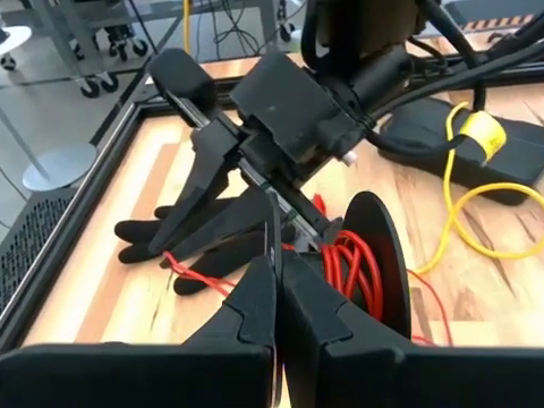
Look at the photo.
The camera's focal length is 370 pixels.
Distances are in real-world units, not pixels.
Prompt: How far would I have to move to get from the spot at (197,324) to the spot at (111,28) in a straight line?
Response: Roughly 2.919 m.

Prompt: How far would I have to move to get from the spot at (247,280) to the spot at (86,96) in a straight line?
Response: Roughly 2.740 m.

Prompt: How far would I have to move to get from the spot at (59,282) to the spot at (417,313) in a straight line?
Response: Roughly 0.349 m.

Prompt: Camera-to-spot at (197,324) range?
Response: 0.320 m, roughly.

Prompt: Distance of the spot at (111,28) from camera < 4 m?
Response: yep

Prompt: The spot at (185,162) is how far from the camera?
Response: Depth: 0.492 m.

Prompt: Is the camera more than 0.17 m away from the spot at (247,280)?
Response: nope

